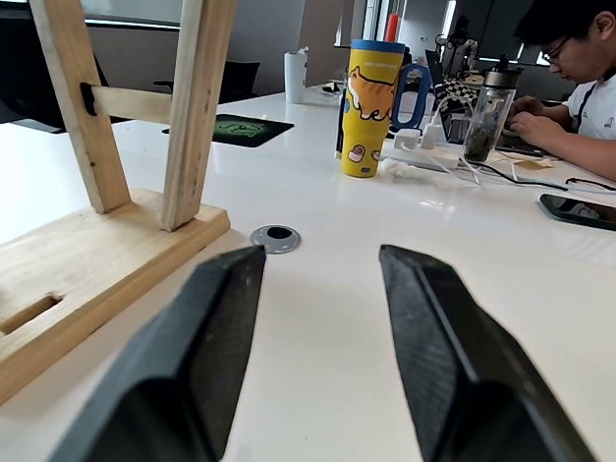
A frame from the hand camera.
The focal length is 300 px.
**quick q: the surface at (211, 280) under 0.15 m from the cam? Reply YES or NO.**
YES

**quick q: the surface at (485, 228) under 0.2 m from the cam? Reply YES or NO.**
NO

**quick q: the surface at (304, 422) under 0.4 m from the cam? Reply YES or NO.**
YES

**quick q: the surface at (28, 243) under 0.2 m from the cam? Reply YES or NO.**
NO

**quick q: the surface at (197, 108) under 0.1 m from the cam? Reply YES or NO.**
NO

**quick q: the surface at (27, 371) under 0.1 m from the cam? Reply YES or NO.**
NO

